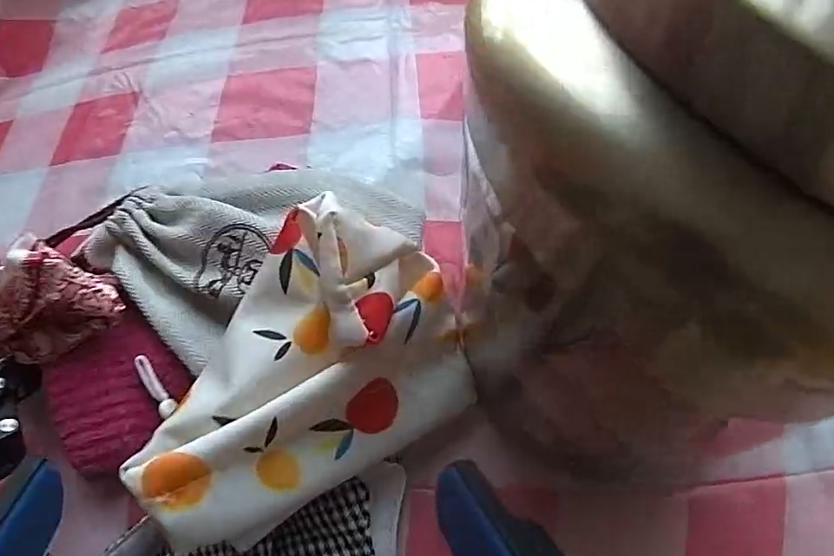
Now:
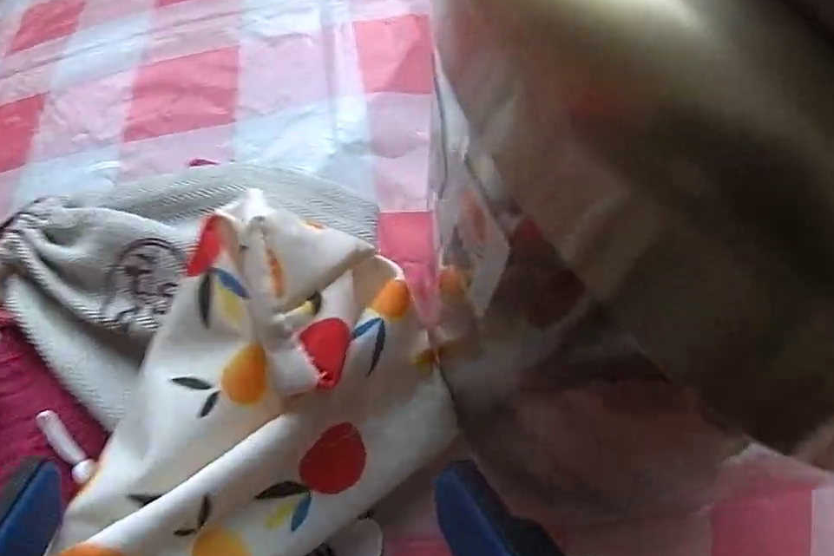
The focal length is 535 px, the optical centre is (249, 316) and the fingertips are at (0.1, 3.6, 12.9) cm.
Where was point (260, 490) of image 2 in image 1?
[314, 423]
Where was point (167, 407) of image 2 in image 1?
[249, 351]
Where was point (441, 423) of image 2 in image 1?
[461, 391]
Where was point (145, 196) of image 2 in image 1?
[235, 190]
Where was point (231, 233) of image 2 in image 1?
[309, 223]
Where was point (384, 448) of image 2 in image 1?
[413, 402]
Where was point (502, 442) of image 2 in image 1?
[511, 414]
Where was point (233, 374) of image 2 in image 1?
[303, 328]
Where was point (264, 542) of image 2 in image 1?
[314, 465]
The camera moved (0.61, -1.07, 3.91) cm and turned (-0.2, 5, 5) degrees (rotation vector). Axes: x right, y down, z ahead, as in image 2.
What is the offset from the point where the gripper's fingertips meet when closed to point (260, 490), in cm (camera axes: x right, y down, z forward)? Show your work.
In image 1: (314, 423)
Lens distortion: small
Corrected for the turn = (314, 423) rotated by (0.2, -5, -5) degrees = (276, 416)
Parallax in y = 416 - 490 = -74 px
Pixels from centre = 416 - 316 = 100 px
Depth = (focal length * move down - pixels from centre * move ahead) / parallax = (535 * (-1.07) - 100 * 3.91) / (-74) = (-572.45 - 391) / (-74) = -963.45 / (-74) = 13.0 cm
Right of the camera ~ 0.3 cm
Down from the camera ~ 4.4 cm
From the fingertips = (right, down, depth) - fingertips = (0.3, 4.4, 13.0) - (0.1, 3.6, 12.9) = (0.2, 0.8, 0.1) cm
Between the fingers? yes
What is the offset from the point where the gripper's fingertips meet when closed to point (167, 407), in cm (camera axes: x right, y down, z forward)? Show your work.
In image 1: (249, 351)
Lens distortion: small
Corrected for the turn = (249, 351) rotated by (0.2, -5, -5) degrees = (205, 351)
Parallax in y = 351 - 407 = -56 px
Pixels from centre = 351 - 316 = 35 px
Depth = (focal length * move down - pixels from centre * move ahead) / parallax = (535 * (-1.07) - 35 * 3.91) / (-56) = (-572.45 - 136.85) / (-56) = -709.3 / (-56) = 12.7 cm
Right of the camera = (x - centre x) * depth / focal length = (167 - 249) * 12.7 / 535 = -1.9 cm
Down from the camera = (y - centre y) * depth / focal length = (407 - 316) * 12.7 / 535 = 2.2 cm
From the fingertips = (right, down, depth) - fingertips = (-1.9, 2.2, 12.7) - (0.1, 3.6, 12.9) = (-2.0, -1.4, -0.2) cm
Between the fingers? maybe
